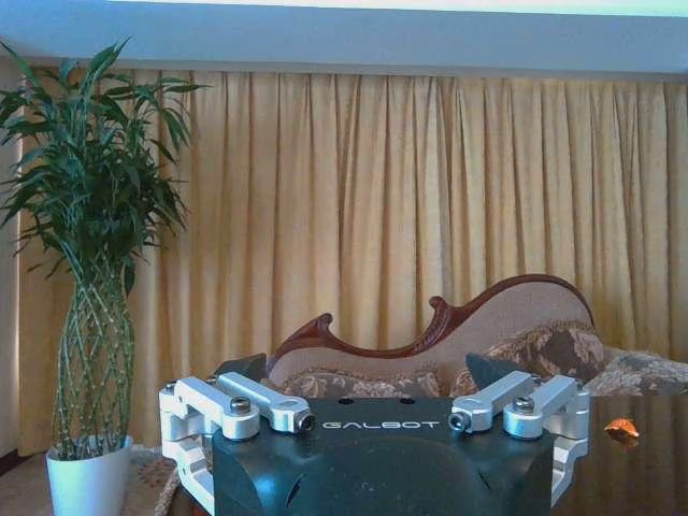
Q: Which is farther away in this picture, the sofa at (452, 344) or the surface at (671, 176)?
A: surface at (671, 176)
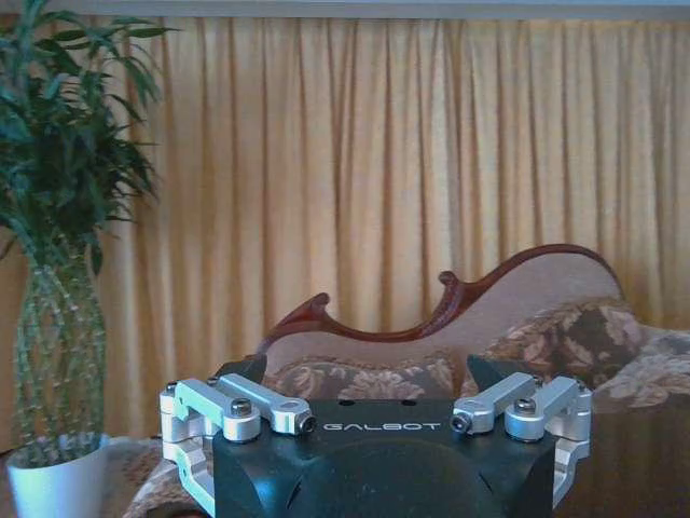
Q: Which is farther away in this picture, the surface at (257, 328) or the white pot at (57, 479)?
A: surface at (257, 328)
